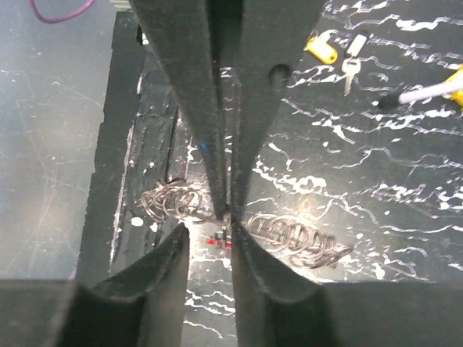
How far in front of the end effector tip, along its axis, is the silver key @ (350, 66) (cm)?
Looks like 34.0 cm.

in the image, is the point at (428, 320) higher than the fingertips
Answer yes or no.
No.

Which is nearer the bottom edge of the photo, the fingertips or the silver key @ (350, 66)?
The fingertips are nearer the bottom of the photo than the silver key @ (350, 66).

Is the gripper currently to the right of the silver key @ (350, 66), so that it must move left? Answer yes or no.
no

